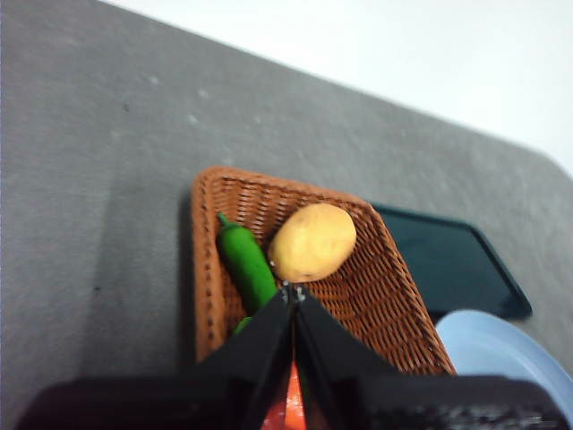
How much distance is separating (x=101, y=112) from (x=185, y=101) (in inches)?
4.53

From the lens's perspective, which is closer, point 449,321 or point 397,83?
point 449,321

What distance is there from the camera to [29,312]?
27.1 centimetres

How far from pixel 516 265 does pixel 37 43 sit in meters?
0.693

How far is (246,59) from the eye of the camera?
69.6cm

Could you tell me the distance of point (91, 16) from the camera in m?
0.572

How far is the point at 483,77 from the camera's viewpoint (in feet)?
2.885

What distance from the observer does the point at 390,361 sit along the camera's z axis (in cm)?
33.5

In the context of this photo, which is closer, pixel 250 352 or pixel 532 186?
pixel 250 352

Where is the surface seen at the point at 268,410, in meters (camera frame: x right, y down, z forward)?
(-0.005, 0.040, 0.084)

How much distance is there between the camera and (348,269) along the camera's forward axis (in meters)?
0.406

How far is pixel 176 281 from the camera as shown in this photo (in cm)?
33.4

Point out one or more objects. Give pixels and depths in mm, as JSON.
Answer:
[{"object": "green vegetable", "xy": [247, 264], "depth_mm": 325}]

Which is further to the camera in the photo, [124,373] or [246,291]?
[246,291]

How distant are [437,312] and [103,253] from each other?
340 millimetres

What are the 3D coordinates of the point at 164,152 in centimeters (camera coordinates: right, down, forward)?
(-13.9, -6.8, 43.9)

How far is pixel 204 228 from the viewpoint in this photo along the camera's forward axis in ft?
0.990

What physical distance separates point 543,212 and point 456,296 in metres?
0.437
